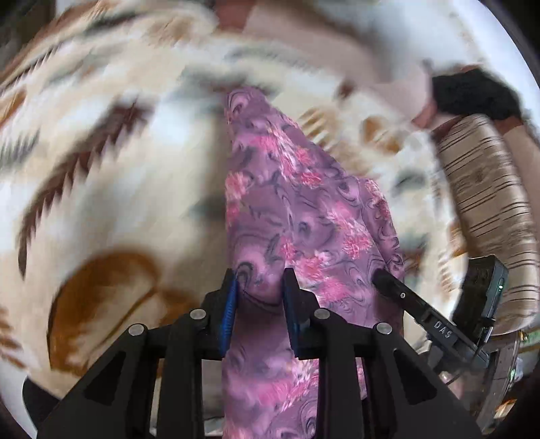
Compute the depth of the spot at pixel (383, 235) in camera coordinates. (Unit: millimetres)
211 millimetres.
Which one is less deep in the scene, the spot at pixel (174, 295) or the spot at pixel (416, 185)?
The spot at pixel (174, 295).
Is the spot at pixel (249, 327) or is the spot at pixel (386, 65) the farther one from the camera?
The spot at pixel (386, 65).
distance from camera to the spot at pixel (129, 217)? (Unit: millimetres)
158 millimetres.
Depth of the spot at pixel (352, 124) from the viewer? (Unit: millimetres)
329 millimetres.
